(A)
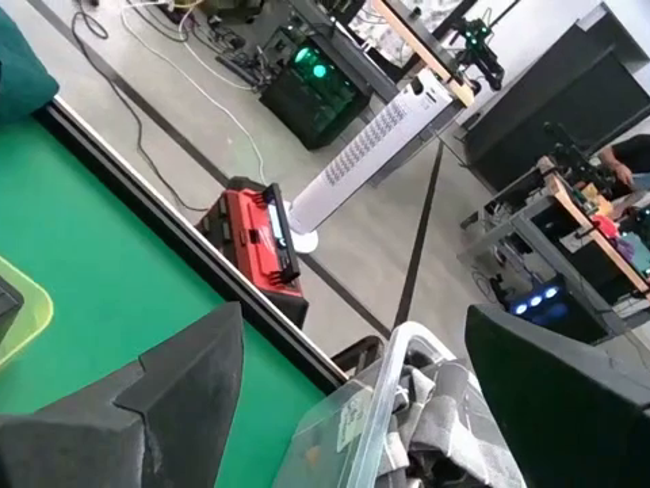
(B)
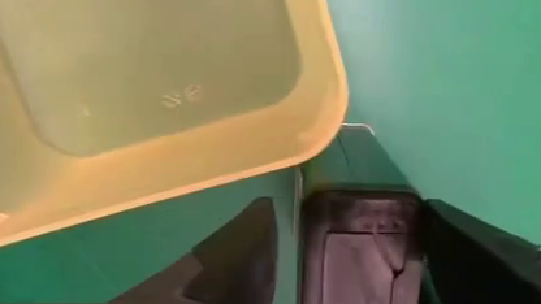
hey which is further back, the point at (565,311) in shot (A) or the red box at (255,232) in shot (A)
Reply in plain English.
It's the point at (565,311) in shot (A).

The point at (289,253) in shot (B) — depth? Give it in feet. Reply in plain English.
Roughly 0.6 feet.

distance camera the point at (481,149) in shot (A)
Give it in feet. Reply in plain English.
Maybe 17.1 feet.

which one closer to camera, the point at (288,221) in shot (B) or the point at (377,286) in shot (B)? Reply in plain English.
Pretty sure it's the point at (377,286) in shot (B).

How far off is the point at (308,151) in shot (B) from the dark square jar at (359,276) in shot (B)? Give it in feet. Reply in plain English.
Best guess: 0.1 feet.

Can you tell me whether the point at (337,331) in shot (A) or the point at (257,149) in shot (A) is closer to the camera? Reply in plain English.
I'd say the point at (337,331) in shot (A).

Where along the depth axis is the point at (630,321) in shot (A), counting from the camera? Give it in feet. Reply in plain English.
About 11.3 feet.

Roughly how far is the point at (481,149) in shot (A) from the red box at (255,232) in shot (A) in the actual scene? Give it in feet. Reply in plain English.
I'd say 14.9 feet.

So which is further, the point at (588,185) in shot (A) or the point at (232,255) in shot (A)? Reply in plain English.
The farther one is the point at (588,185) in shot (A).

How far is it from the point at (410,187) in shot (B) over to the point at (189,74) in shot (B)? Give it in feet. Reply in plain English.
About 0.3 feet.

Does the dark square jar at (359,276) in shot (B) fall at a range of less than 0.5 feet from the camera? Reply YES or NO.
YES

